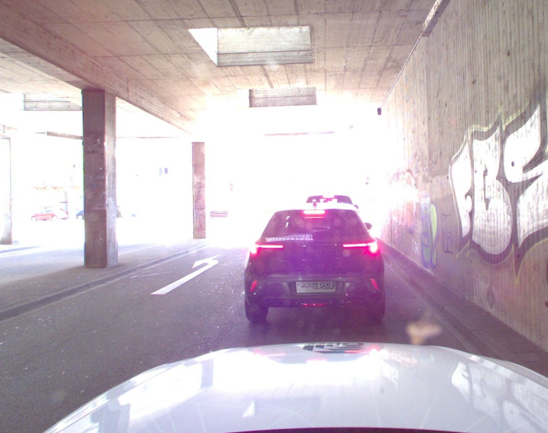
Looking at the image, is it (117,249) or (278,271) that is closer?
(278,271)

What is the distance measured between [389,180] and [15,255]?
12801mm

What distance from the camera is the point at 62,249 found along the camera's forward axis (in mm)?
15398

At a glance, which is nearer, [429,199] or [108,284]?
[429,199]

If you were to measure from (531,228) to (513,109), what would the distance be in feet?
4.20

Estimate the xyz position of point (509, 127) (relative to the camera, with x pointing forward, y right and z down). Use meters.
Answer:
(3.78, 2.64, -0.98)

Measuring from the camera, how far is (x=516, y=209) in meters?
3.68

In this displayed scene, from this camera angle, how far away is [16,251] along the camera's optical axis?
16.1m

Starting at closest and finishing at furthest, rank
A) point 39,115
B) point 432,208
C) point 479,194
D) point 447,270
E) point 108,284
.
point 479,194
point 447,270
point 432,208
point 108,284
point 39,115

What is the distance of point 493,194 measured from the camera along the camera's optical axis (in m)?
4.23

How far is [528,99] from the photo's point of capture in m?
3.35

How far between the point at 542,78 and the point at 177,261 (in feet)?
30.3

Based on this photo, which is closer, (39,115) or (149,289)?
(149,289)

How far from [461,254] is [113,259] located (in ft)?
25.2

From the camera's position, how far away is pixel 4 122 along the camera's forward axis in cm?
1637

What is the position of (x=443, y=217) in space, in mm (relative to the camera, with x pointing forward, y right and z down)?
(6222, 3018, 14)

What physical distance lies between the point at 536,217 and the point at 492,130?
1.33 m

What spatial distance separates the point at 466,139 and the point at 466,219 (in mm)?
1147

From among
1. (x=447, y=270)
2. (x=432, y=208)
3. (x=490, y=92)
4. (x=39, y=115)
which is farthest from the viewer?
(x=39, y=115)

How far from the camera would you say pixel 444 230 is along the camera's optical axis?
6.17 m

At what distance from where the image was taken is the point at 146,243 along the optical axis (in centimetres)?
1622

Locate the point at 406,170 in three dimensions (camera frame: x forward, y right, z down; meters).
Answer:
(9.09, 3.42, -1.17)

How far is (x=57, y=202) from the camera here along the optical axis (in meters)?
53.2
